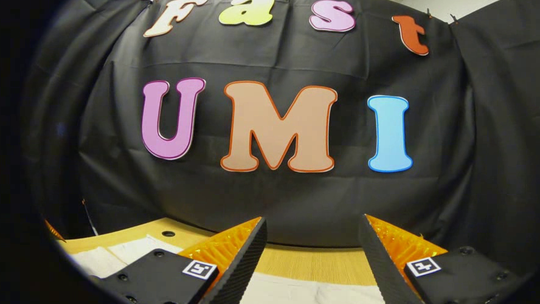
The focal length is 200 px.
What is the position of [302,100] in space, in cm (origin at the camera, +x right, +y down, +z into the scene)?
(10.6, -19.8, 62.5)

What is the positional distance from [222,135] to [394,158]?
606 millimetres

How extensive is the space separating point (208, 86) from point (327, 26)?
57.3cm

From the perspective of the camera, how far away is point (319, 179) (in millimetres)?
633

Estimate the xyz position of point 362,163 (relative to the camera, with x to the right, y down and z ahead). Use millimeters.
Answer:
(316, 49, 614)

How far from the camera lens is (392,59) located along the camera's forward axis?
0.614 metres

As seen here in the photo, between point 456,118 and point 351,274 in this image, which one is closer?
point 351,274

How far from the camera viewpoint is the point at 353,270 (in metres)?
0.461

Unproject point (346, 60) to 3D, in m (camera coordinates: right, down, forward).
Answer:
(0.282, -0.400, 0.626)

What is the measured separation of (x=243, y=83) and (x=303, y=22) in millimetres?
436

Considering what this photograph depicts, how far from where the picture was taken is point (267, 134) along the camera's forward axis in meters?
0.624

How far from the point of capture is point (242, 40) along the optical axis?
666 millimetres

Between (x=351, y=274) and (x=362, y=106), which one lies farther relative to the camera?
(x=362, y=106)

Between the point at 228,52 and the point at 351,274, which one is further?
the point at 228,52

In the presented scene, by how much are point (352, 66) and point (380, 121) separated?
265 mm

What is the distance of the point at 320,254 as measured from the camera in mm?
580

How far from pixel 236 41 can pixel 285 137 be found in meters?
0.494

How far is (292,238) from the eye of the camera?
0.645 metres

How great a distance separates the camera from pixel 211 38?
0.678 meters

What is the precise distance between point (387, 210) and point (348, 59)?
2.222 feet

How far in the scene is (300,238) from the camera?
2.099 ft
